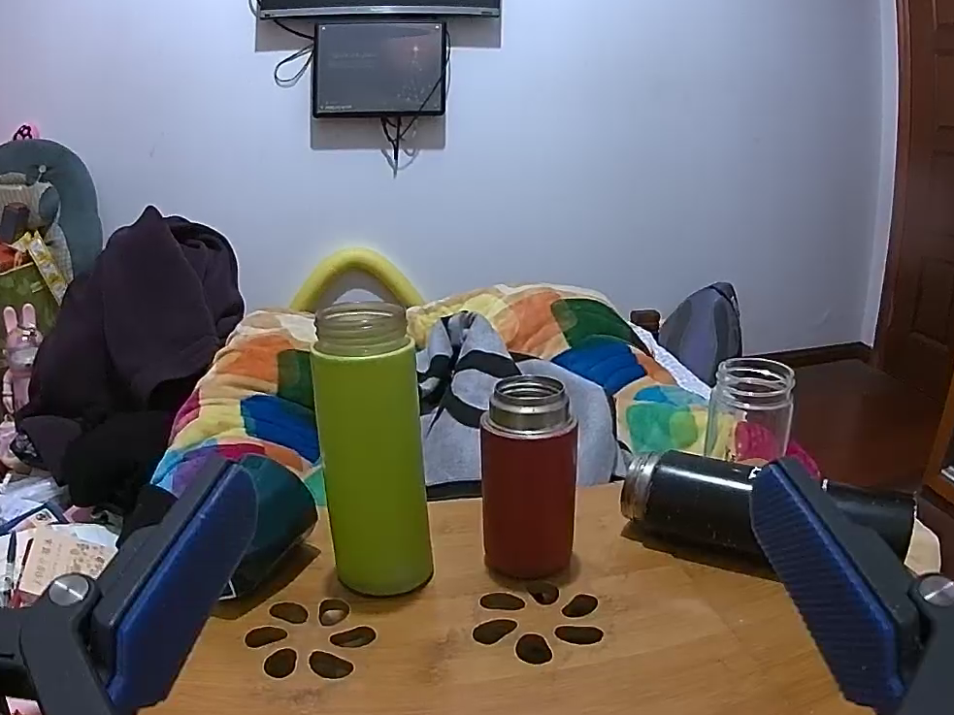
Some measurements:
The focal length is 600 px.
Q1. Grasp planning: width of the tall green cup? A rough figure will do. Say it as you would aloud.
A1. Six centimetres

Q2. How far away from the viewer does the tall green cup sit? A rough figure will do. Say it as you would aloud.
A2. Thirty-one centimetres

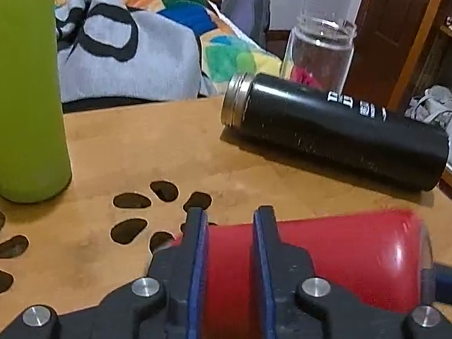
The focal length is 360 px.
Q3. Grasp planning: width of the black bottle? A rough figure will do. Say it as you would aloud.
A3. Six centimetres

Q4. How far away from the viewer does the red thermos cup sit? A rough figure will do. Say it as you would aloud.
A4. Ten centimetres

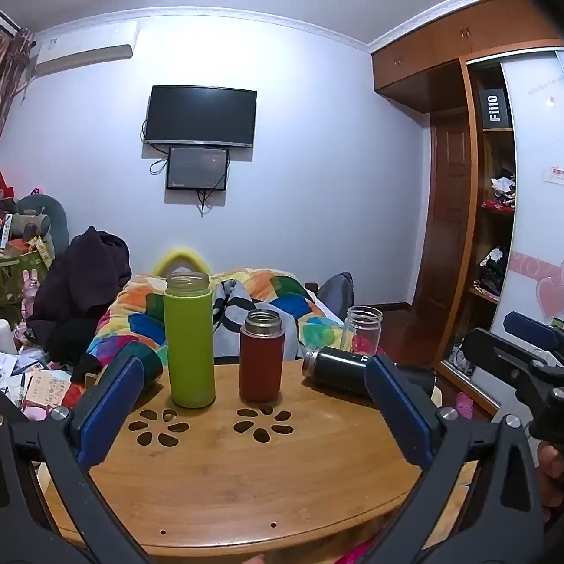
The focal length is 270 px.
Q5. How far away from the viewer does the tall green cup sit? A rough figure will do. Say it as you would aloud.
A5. Thirty centimetres

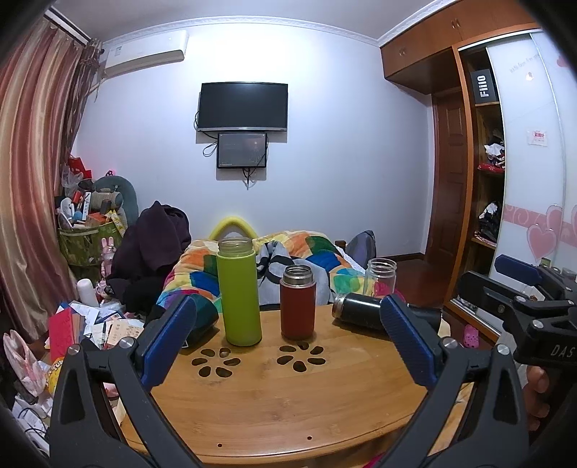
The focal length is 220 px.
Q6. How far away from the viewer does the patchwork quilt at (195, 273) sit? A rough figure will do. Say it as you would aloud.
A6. Eighty centimetres

